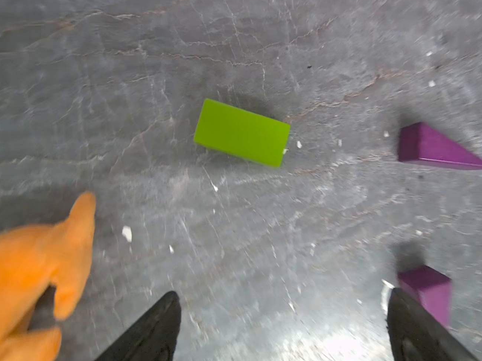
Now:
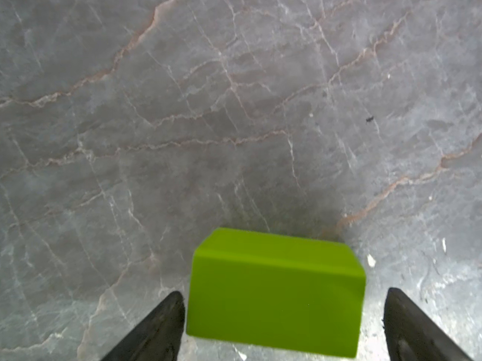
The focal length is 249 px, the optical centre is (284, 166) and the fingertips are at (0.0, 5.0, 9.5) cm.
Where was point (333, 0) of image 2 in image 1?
[298, 1]
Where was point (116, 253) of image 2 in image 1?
[149, 113]
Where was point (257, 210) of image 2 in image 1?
[239, 104]
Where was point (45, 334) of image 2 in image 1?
[91, 155]
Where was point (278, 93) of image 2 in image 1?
[261, 42]
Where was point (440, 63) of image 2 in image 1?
[350, 46]
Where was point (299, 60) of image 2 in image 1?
[276, 27]
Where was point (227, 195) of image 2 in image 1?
[223, 92]
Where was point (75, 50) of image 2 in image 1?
out of view
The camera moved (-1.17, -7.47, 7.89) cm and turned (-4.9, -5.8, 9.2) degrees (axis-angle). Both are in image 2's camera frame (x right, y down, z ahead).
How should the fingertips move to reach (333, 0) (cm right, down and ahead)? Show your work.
Match in image 1: (298, 1)
Lens distortion: small
Corrected for the turn = (298, 1) rotated by (4.9, 5.8, -9.2) degrees = (295, -35)
Shift in x = 295 - 333 = -38 px
Pixels from centre = 295 - 284 = 11 px
Depth = (focal length × move right - pixels from centre × move ahead) / shift = (249 × (-1.17) - 11 × 7.89) / (-38) = (-291.33 - 86.79) / (-38) = -378.12 / (-38) = 10.0 cm
Right of the camera ≈ 2.0 cm
Down from the camera ≈ -6.2 cm
Offset = (right, down, depth) - fingertips = (2.0, -6.2, 10.0) - (0.0, 5.0, 9.5) = (2.0, -11.2, 0.5) cm
Between the fingers? no
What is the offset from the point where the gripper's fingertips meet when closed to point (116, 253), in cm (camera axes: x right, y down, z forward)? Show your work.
Match in image 1: (149, 113)
Lens distortion: small, but non-square pixels can throw off triangulation
Depth ≈ 11.3 cm
Right of the camera ≈ -7.6 cm
Down from the camera ≈ 3.7 cm
Offset = (right, down, depth) - fingertips = (-7.6, 3.7, 11.3) - (0.0, 5.0, 9.5) = (-7.6, -1.3, 1.8) cm
Between the fingers? no
